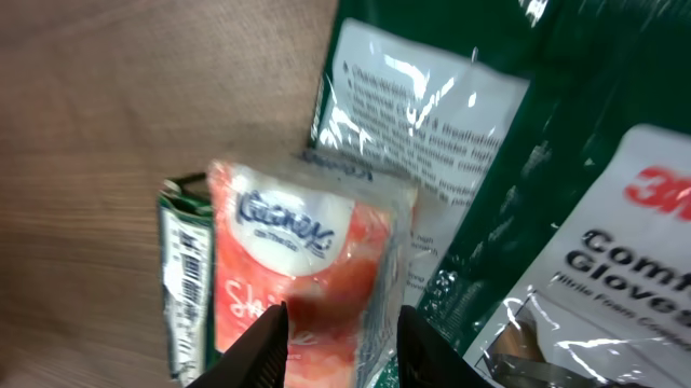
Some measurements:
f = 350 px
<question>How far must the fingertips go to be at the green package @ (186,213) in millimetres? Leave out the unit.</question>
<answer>65</answer>
